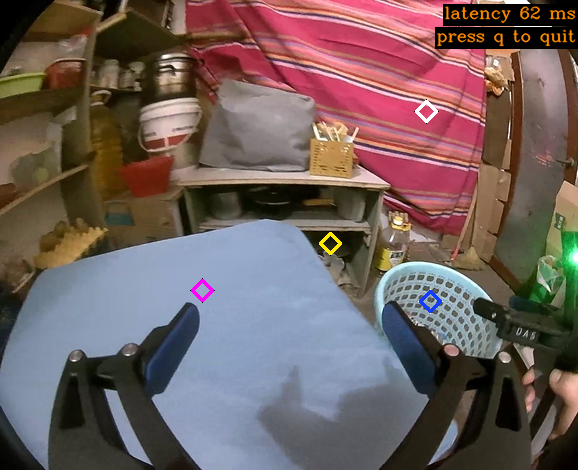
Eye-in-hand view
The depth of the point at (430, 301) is 39.7cm.
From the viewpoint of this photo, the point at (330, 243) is 111.6cm away.
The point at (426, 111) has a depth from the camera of 92.8cm.
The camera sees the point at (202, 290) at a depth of 34.4cm.
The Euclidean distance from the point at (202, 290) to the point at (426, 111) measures 133.4cm.
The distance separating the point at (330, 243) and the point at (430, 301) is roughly 73.3cm.
